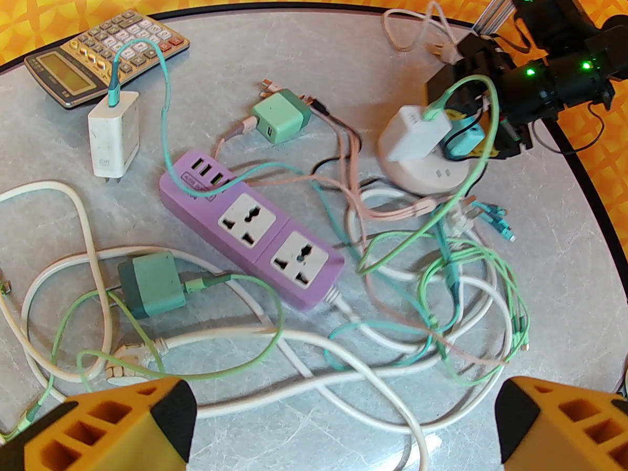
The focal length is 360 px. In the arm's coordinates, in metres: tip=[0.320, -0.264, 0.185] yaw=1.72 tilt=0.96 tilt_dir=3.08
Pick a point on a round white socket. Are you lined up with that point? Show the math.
Round white socket: pixel (419, 173)
Going straight down, the gripper lands at: (250, 383)
Gap right in the image: about 0.148 m
Gap up in the image: about 0.194 m
Image right, in the arm's axes = (cos(yaw), sin(yaw)) = (cos(1.72), sin(1.72)) = (-0.149, 0.989)
Image up, in the arm's axes = (-sin(yaw), cos(yaw)) = (-0.989, -0.149)
Move = gap right * image right + gap up * image up = 0.148 * (-0.149, 0.989) + 0.194 * (-0.989, -0.149) = (-0.214, 0.117) m
Goal = tip + move = (0.320, -0.264) + (-0.214, 0.117) = (0.106, -0.147) m
Length of the move = sqrt((-0.214)^2 + 0.117^2) = 0.244 m
Lined up (within 0.02 m)? 0.244 >= 0.02, so no
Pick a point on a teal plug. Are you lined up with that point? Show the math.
Teal plug: pixel (462, 139)
Going straight down, the gripper lands at: (250, 383)
Gap right in the image: about 0.186 m
Gap up in the image: about 0.226 m
Image right, in the arm's axes = (cos(yaw), sin(yaw)) = (cos(1.72), sin(1.72)) = (-0.149, 0.989)
Image up, in the arm's axes = (-sin(yaw), cos(yaw)) = (-0.989, -0.149)
Move = gap right * image right + gap up * image up = 0.186 * (-0.149, 0.989) + 0.226 * (-0.989, -0.149) = (-0.251, 0.150) m
Goal = tip + move = (0.320, -0.264) + (-0.251, 0.150) = (0.069, -0.114) m
Length of the move = sqrt((-0.251)^2 + 0.150^2) = 0.292 m
Lined up (within 0.02 m)? 0.292 >= 0.02, so no
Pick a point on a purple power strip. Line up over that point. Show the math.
Purple power strip: pixel (252, 227)
Going straight down, the gripper lands at: (250, 383)
Gap right in the image: about -0.008 m
Gap up in the image: about 0.115 m
Image right, in the arm's axes = (cos(yaw), sin(yaw)) = (cos(1.72), sin(1.72)) = (-0.149, 0.989)
Image up, in the arm's axes = (-sin(yaw), cos(yaw)) = (-0.989, -0.149)
Move = gap right * image right + gap up * image up = -0.008 * (-0.149, 0.989) + 0.115 * (-0.989, -0.149) = (-0.113, -0.025) m
Goal = tip + move = (0.320, -0.264) + (-0.113, -0.025) = (0.207, -0.289) m
Length of the move = sqrt((-0.113)^2 + (-0.025)^2) = 0.116 m
Already lined up (within 0.02 m)? 0.116 >= 0.02, so no
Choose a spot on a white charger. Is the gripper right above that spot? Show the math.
White charger: pixel (417, 133)
Going straight down, the gripper lands at: (250, 383)
Gap right in the image: about 0.129 m
Gap up in the image: about 0.215 m
Image right, in the arm's axes = (cos(yaw), sin(yaw)) = (cos(1.72), sin(1.72)) = (-0.149, 0.989)
Image up, in the arm's axes = (-sin(yaw), cos(yaw)) = (-0.989, -0.149)
Move = gap right * image right + gap up * image up = 0.129 * (-0.149, 0.989) + 0.215 * (-0.989, -0.149) = (-0.232, 0.096) m
Goal = tip + move = (0.320, -0.264) + (-0.232, 0.096) = (0.088, -0.168) m
Length of the move = sqrt((-0.232)^2 + 0.096^2) = 0.251 m
Lined up (within 0.02 m)? 0.251 >= 0.02, so no
